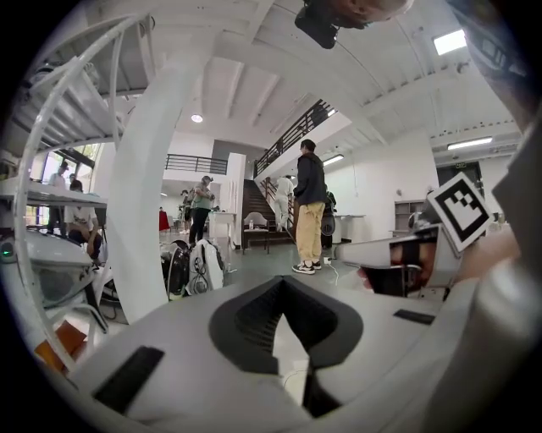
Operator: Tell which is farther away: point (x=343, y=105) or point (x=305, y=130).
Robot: Point (x=305, y=130) lies farther out.
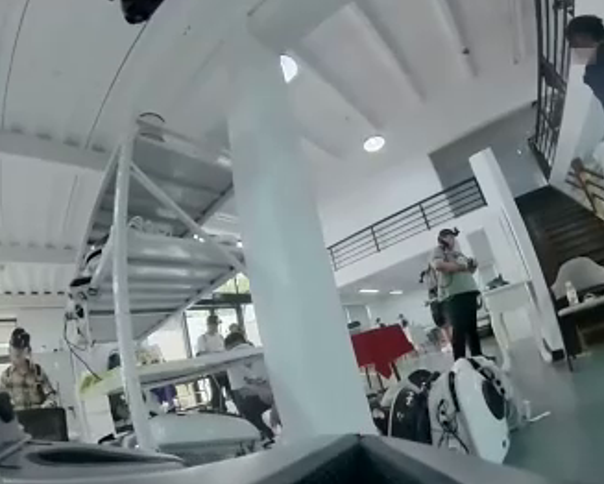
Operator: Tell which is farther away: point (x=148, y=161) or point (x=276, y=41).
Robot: Point (x=276, y=41) lies farther out.
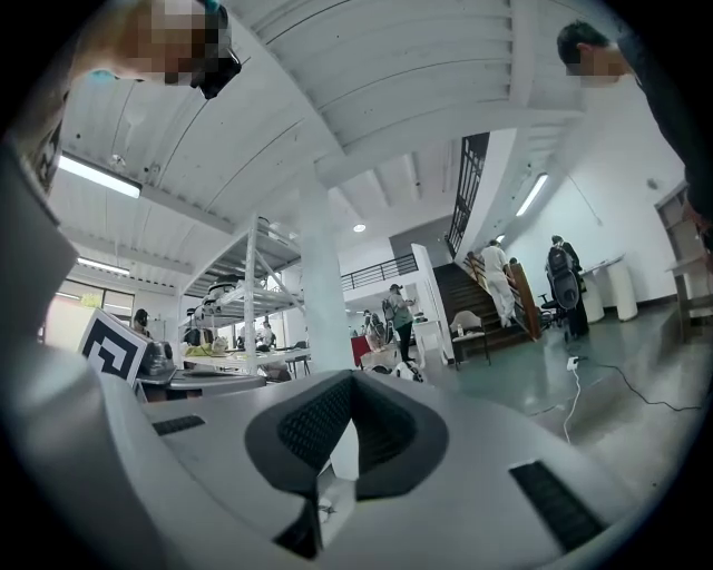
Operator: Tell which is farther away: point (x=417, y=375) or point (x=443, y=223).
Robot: Point (x=443, y=223) lies farther out.
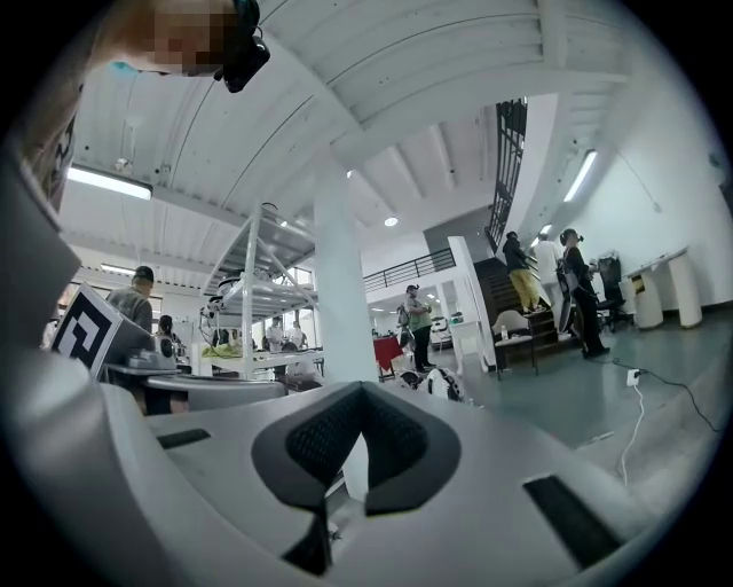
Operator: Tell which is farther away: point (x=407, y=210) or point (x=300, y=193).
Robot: Point (x=407, y=210) lies farther out.
